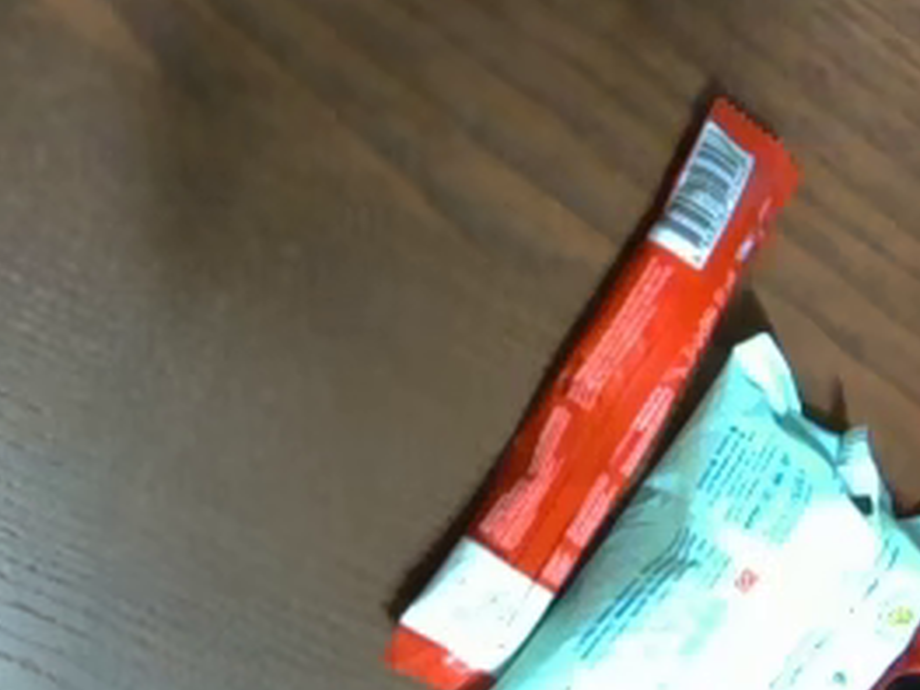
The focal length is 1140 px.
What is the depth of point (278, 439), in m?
0.26
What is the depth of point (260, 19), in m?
0.26
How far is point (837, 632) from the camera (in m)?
0.27
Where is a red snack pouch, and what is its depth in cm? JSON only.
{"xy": [596, 422], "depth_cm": 26.8}
